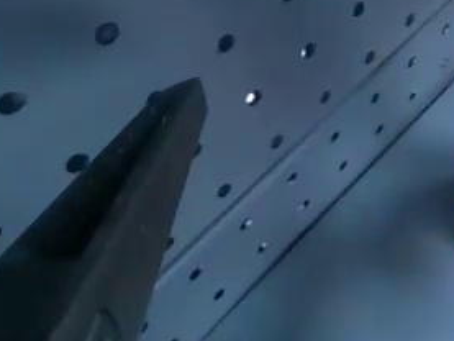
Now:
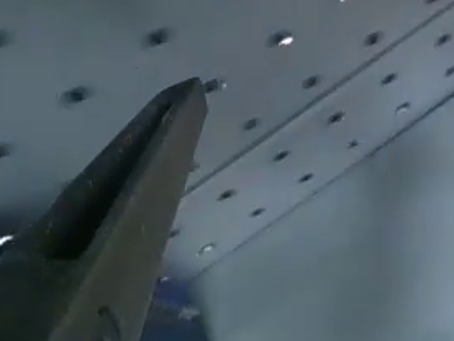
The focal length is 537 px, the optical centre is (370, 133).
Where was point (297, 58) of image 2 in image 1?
hidden
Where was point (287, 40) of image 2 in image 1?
hidden
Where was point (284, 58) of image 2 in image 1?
hidden
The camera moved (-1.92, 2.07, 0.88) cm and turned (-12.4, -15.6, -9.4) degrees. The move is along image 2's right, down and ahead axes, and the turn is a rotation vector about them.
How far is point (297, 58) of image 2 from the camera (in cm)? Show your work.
In image 1: hidden, so can't triangulate
Estimated depth ≈ 16.7 cm
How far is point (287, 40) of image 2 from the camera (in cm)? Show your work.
In image 1: hidden, so can't triangulate
Estimated depth ≈ 16.0 cm
